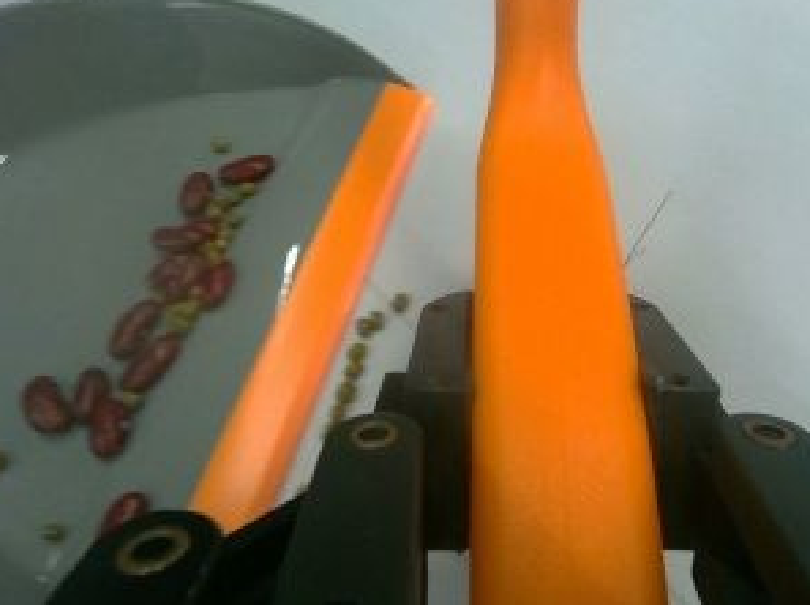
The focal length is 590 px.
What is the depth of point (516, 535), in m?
0.072
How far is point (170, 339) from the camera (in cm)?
16.7
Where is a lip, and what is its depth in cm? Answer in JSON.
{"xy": [315, 309], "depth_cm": 16.6}
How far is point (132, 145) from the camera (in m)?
0.205
